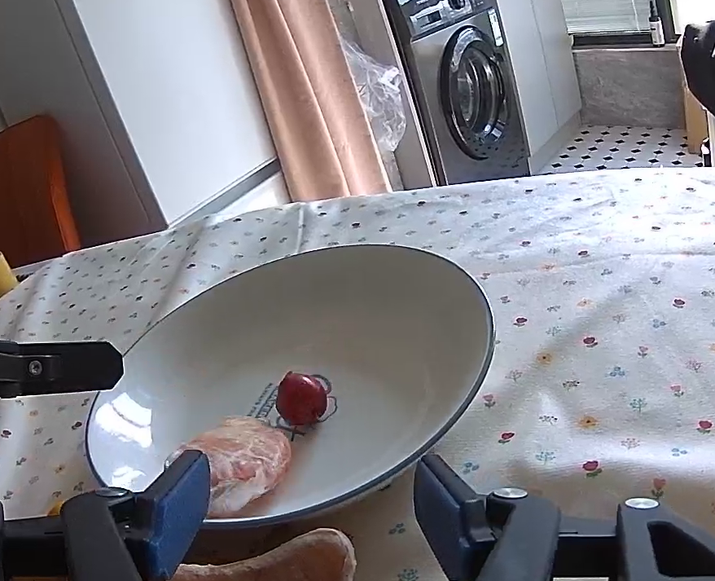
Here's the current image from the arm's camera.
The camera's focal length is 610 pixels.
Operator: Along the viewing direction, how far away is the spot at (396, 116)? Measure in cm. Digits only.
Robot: 155.3
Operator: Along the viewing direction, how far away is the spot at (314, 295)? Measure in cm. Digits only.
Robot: 35.8
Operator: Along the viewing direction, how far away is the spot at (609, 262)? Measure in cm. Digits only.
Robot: 33.8
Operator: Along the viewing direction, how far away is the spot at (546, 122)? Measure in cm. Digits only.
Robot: 229.9
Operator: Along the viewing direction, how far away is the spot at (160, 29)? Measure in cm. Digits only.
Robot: 104.4
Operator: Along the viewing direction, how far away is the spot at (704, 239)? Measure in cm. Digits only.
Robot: 33.2
